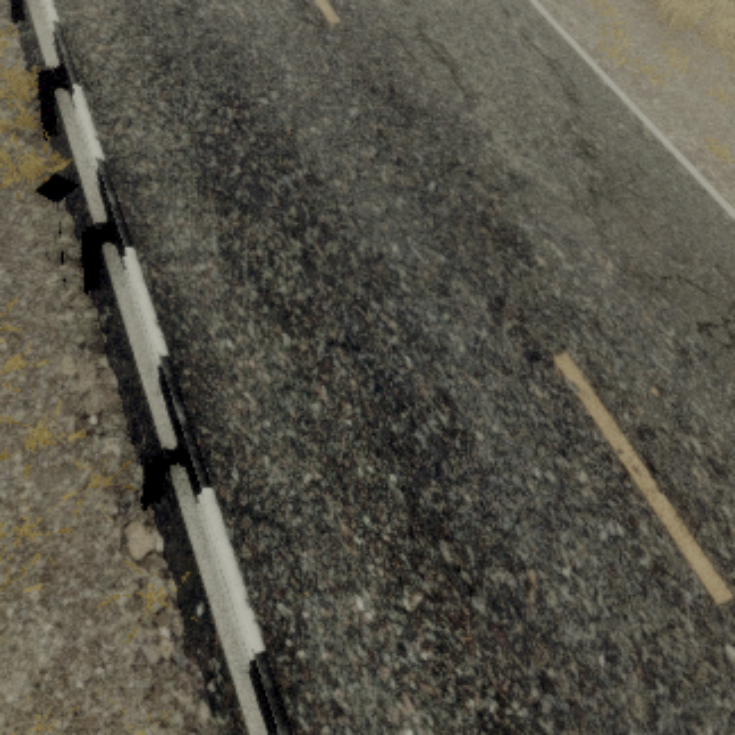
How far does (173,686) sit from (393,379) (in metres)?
2.83

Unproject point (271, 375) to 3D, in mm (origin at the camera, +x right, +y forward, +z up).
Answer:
(-841, 6243, -23)

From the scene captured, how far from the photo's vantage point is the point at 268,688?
444cm

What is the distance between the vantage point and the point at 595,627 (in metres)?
5.97

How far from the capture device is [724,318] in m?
8.05

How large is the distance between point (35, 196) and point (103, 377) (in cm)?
214

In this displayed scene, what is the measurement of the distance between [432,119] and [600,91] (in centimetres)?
289

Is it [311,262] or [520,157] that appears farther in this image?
[520,157]

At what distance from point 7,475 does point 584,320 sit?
17.6 feet

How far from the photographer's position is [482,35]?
31.7 feet

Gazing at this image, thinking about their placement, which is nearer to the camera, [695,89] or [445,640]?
[445,640]

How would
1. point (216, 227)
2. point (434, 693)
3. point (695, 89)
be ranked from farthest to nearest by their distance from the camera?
1. point (695, 89)
2. point (216, 227)
3. point (434, 693)

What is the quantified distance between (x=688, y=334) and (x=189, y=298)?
500 cm

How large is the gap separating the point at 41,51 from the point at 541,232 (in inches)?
234

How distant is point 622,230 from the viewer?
27.3 ft

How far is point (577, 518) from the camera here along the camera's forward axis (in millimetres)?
6358

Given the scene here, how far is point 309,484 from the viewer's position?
590 centimetres

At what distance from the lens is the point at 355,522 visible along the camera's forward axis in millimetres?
5856

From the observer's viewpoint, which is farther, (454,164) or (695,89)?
(695,89)

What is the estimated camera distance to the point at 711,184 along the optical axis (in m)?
9.36

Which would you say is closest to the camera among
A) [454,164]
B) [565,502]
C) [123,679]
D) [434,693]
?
[123,679]

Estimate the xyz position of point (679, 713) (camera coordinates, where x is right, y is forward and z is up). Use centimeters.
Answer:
(211, 586, -229)

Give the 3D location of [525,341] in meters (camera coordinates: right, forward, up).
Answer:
(1.45, 7.09, 0.31)
